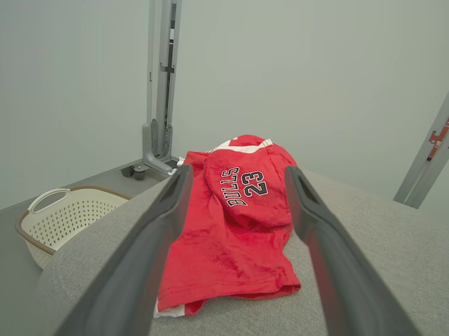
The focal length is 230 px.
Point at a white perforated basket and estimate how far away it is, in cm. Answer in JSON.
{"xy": [47, 227], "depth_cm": 62.6}
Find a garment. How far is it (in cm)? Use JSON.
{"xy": [228, 262], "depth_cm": 25.1}
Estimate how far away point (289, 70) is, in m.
0.803
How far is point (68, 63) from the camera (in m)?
0.681
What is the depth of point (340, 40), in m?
0.706
